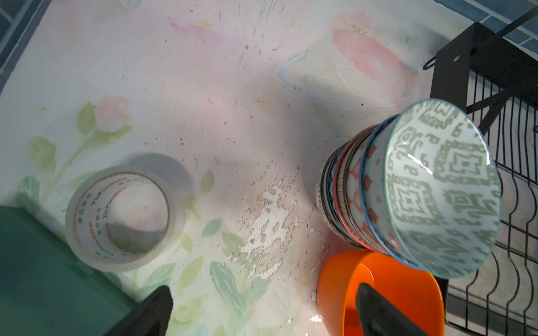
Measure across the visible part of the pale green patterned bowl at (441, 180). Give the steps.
Physical span ≈ 11.9 cm
Edges: (412, 105), (471, 272)
Span in the image = √((471 - 412)² + (272 - 105)²) = 177 px
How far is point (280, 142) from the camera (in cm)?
27.2
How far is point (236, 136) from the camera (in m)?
0.26
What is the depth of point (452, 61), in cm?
30.6
